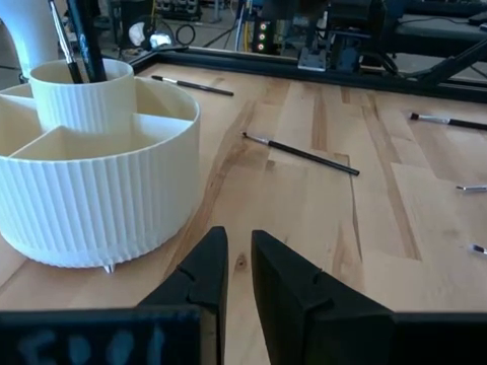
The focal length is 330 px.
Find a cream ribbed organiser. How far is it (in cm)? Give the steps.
Location: (80, 150)
Edge pixels: (47, 64), (141, 254)
Apparent size = √((141 − 47)² + (254 − 64)²) = 212 px
Real size ≈ 13.9 cm
Depth = focal length × real size ÷ apparent size = 330 × 13.9 ÷ 212 = 21.6 cm
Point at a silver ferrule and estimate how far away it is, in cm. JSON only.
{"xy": [477, 188], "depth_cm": 32.3}
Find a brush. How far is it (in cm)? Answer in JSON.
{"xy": [416, 117], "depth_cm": 47.2}
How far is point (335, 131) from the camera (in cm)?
42.7
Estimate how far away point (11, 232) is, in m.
0.194
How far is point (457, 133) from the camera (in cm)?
43.7
